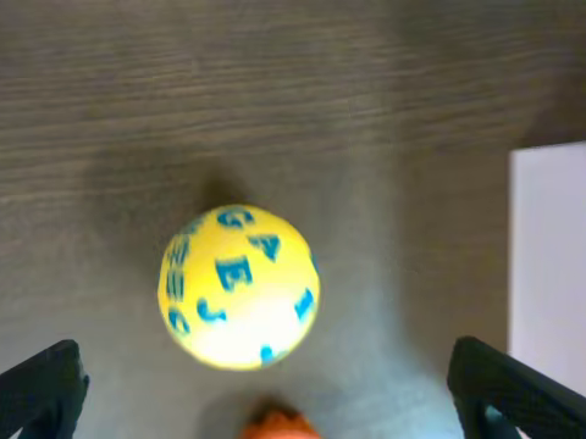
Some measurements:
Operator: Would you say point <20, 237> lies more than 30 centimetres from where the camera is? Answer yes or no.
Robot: no
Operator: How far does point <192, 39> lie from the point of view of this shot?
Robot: around 18.6 centimetres
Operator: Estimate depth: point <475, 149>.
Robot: around 22.2 centimetres
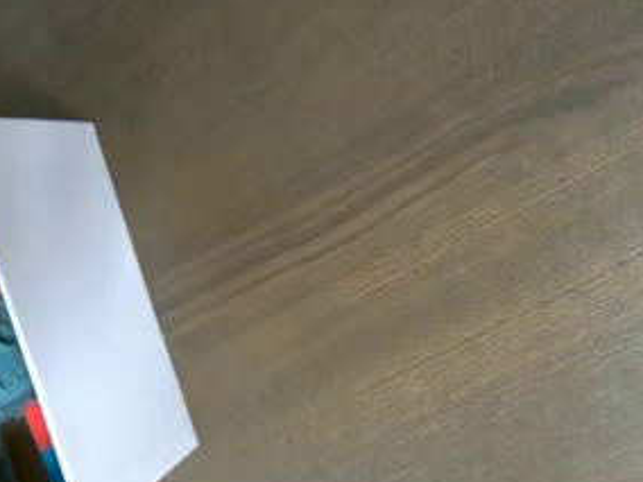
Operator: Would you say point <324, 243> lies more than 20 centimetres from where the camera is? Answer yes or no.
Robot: yes
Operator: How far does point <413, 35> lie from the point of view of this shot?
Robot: around 35.2 centimetres
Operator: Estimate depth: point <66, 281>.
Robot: around 34.3 centimetres
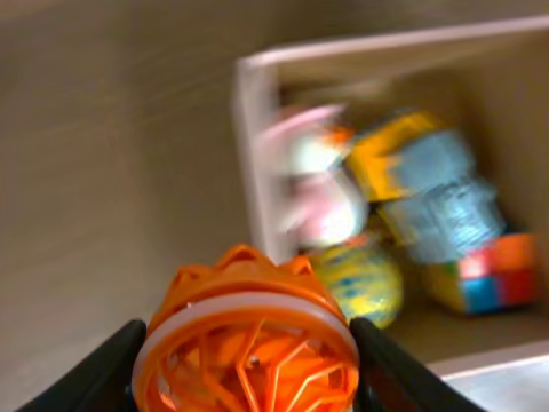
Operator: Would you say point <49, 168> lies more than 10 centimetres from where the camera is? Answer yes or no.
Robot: yes
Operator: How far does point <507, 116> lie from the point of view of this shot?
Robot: around 27.0 centimetres
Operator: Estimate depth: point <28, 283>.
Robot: around 26.8 centimetres
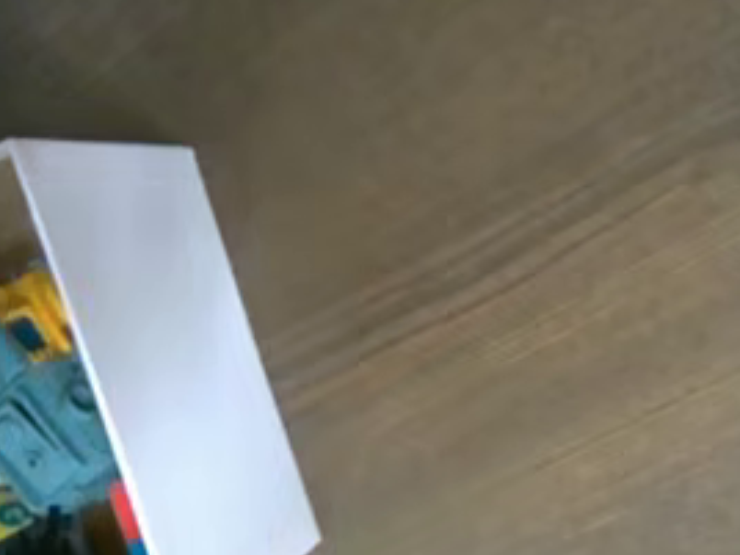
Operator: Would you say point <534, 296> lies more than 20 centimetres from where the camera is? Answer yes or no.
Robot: yes
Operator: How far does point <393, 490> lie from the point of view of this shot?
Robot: around 39.7 centimetres
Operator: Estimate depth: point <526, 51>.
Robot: around 35.5 centimetres
